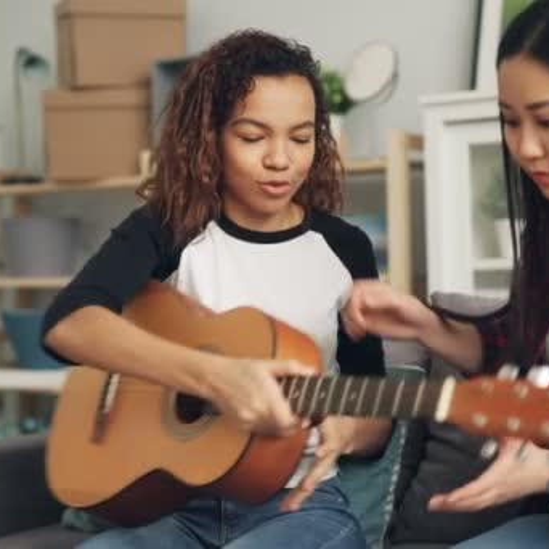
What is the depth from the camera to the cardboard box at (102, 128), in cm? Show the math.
Opposite edges: (43, 134), (149, 134)
Actual size across the line of sight ≈ 27.4 cm
Size in the image = 149 − 43 = 106 px
Focal length ≈ 1150 px
Depth = focal length × actual size ÷ size in the image = 1150 × 27.4 ÷ 106 = 297.3 cm
